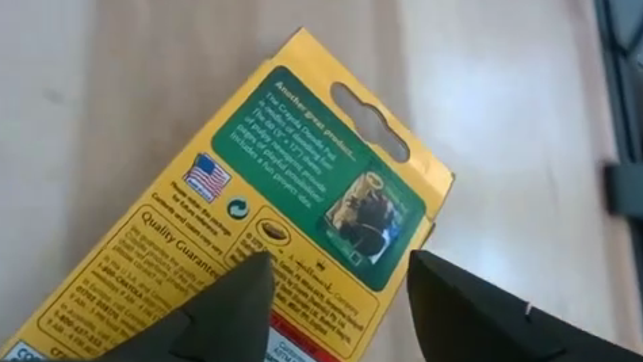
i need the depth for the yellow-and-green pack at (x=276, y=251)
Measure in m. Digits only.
0.107
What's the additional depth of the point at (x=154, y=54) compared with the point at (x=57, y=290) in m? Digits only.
0.031
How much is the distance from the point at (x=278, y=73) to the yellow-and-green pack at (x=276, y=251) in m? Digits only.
0.048
